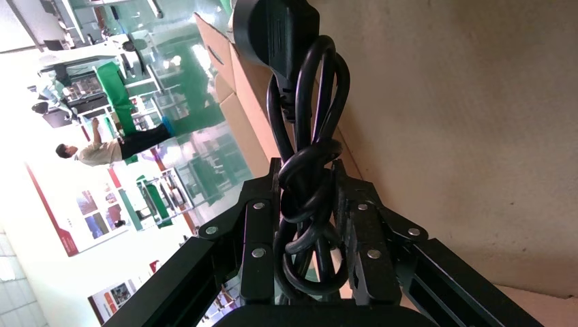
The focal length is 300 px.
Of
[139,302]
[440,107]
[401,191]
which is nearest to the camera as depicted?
[139,302]

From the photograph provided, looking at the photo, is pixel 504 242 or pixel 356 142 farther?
pixel 356 142

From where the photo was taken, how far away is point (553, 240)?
0.146m

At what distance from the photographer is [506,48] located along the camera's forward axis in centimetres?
12.7

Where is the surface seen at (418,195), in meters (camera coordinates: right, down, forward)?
(0.088, 0.020, 0.204)

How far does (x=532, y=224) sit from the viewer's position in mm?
150

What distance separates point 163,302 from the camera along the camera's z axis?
0.081 m

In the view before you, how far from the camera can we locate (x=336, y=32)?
0.200m

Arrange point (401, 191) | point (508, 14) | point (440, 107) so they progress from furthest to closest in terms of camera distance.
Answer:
point (401, 191) → point (440, 107) → point (508, 14)

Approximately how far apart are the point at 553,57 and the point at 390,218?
0.296 feet

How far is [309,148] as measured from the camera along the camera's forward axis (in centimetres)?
13.3

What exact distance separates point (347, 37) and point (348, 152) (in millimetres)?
90

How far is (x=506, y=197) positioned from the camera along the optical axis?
155 mm

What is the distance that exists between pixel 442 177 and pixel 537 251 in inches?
2.32

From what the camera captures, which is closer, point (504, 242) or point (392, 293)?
point (392, 293)

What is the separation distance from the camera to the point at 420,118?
6.96 inches

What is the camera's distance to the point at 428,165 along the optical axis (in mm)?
187

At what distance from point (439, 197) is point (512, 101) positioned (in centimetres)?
7.5

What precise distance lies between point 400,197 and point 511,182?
0.252 feet

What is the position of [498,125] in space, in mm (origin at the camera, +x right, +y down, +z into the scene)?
(101, -20, 143)

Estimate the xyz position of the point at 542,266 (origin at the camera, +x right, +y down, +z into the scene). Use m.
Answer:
(0.133, 0.053, 0.155)

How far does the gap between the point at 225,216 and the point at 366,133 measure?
0.137 metres
